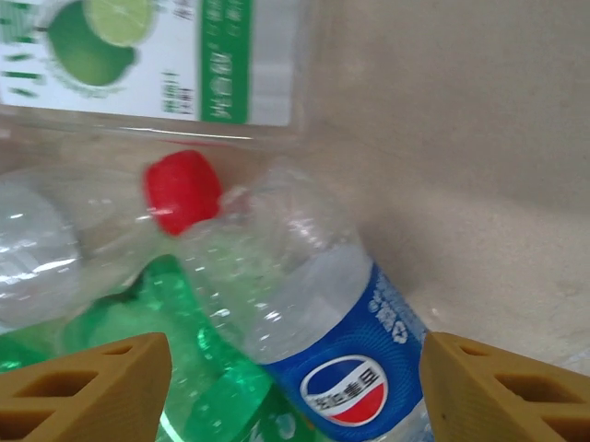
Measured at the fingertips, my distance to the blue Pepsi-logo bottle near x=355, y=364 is 2.5 cm.
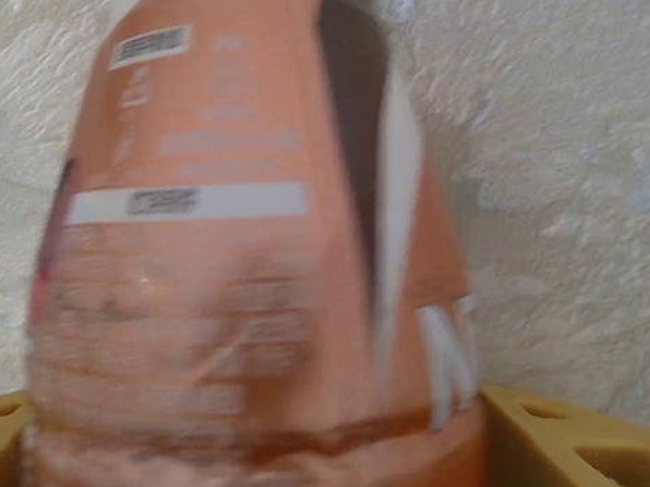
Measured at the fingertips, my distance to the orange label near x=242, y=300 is 4.9 cm.
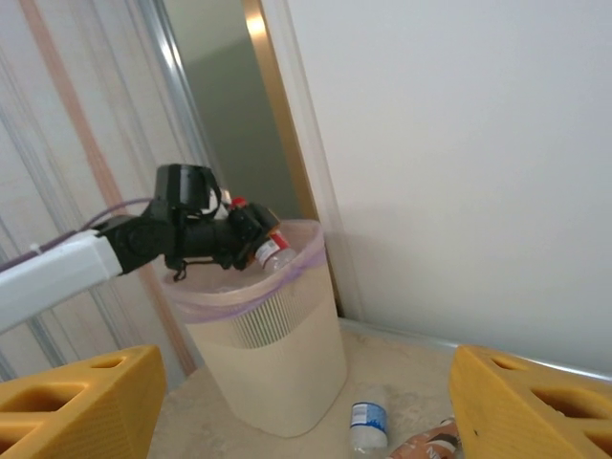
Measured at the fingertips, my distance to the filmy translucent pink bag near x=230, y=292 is 43.4 cm.
